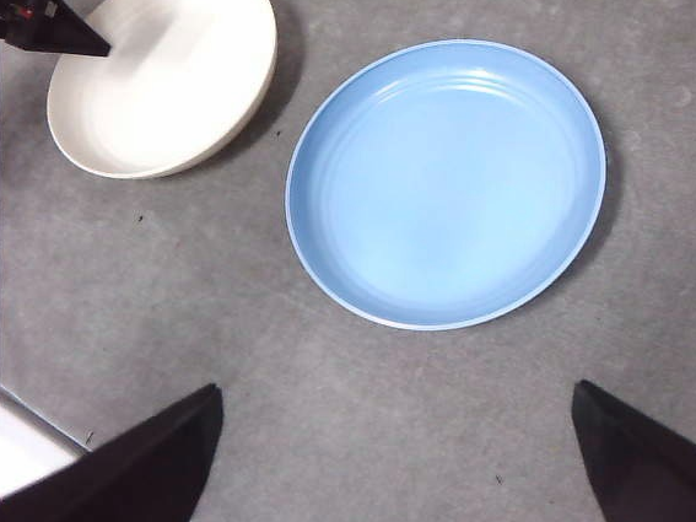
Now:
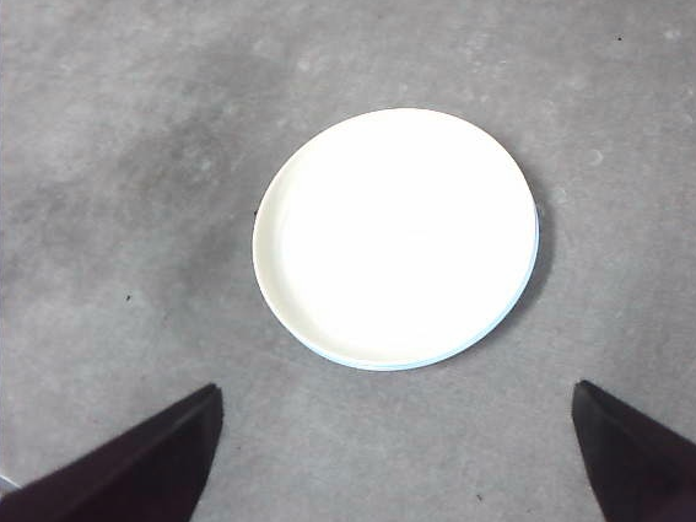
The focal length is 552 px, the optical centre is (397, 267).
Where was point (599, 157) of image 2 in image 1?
[687, 97]
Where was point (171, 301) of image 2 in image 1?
[184, 227]
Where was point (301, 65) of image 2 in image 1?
out of view
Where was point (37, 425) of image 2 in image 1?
[46, 346]
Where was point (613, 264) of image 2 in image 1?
[685, 232]
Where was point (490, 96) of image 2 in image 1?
[562, 8]
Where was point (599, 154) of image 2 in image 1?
[687, 92]
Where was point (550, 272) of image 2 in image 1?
[609, 234]
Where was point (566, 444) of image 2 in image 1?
hidden
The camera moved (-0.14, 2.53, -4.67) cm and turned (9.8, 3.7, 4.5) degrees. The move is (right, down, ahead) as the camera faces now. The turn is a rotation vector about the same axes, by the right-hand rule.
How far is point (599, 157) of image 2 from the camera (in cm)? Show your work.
Same point in image 1: (687, 97)
Lens distortion: small
Corrected for the turn = (687, 97) rotated by (-9.8, -3.7, -4.5) degrees = (623, 180)
Shift in x = 623 - 599 = 24 px
Pixels from centre = 623 - 397 = 226 px
Depth = (focal length * move right - pixels from centre * move ahead) / shift = (552 * (-0.14) - 226 * (-4.67)) / 24 = (-77.28 - (-1055.42)) / 24 = 978.14 / 24 = 40.8 cm
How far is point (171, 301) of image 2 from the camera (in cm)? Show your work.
Same point in image 1: (184, 227)
Lens distortion: small
Corrected for the turn = (184, 227) rotated by (-9.8, -3.7, -4.5) degrees = (142, 341)
Shift in y = 341 - 301 = 40 px
Pixels from centre = 341 - 267 = 74 px
Depth = (focal length * move down - pixels from centre * move ahead) / shift = (552 * 2.53 - 74 * (-4.67)) / 40 = (1396.56 - (-345.58)) / 40 = 1742.14 / 40 = 43.6 cm
